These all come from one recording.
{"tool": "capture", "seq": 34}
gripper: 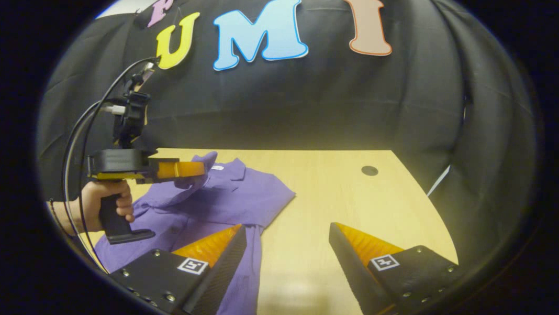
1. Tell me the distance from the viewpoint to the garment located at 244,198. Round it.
39 cm
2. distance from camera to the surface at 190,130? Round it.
67 cm
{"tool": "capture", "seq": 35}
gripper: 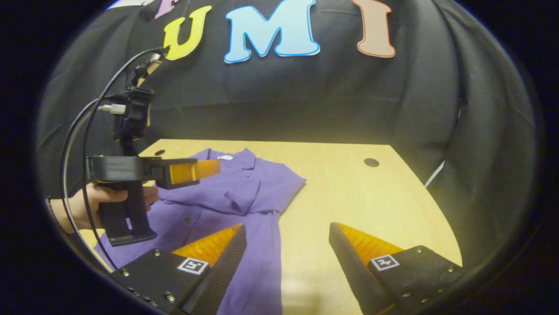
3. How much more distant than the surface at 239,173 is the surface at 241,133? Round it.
20 cm
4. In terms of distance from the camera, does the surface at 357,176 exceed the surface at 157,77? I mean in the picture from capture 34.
no
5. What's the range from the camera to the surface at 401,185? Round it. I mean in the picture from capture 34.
37 cm
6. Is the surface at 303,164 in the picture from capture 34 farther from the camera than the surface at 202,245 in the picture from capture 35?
yes
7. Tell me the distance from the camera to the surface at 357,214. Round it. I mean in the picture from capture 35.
33 cm
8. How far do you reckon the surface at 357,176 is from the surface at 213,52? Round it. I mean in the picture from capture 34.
69 cm
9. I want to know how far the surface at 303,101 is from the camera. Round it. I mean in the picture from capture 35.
56 cm
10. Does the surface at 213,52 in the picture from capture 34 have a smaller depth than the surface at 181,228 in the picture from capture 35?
no
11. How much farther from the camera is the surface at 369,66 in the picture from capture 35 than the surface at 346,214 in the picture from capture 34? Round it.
10 cm
